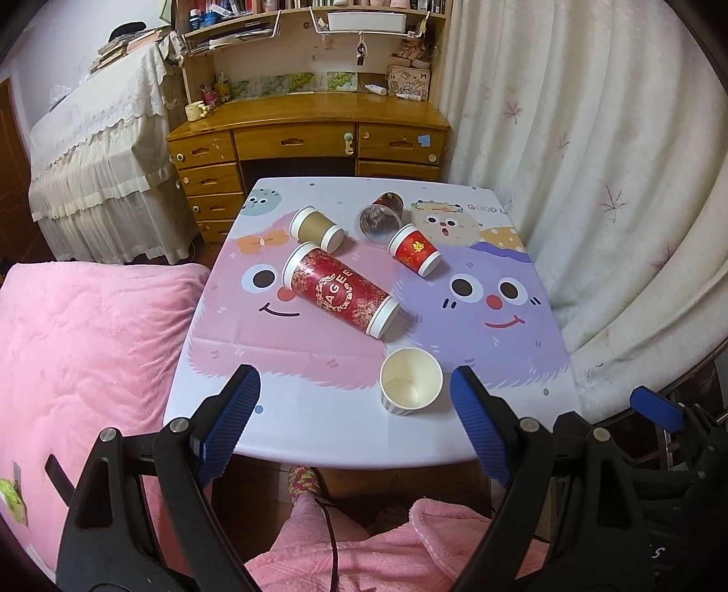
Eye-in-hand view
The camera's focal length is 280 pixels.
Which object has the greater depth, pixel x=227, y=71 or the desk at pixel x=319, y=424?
pixel x=227, y=71
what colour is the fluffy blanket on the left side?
Pink
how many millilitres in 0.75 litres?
750 mL
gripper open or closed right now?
Open
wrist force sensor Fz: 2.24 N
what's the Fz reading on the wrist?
The wrist Fz reading is 2.24 N.
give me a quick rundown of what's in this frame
A gripper's dark fingers reach over a table with a cartoon-face cover and several cups on it, with a wooden desk behind, a pink blanket on the left and pale curtains on the right.
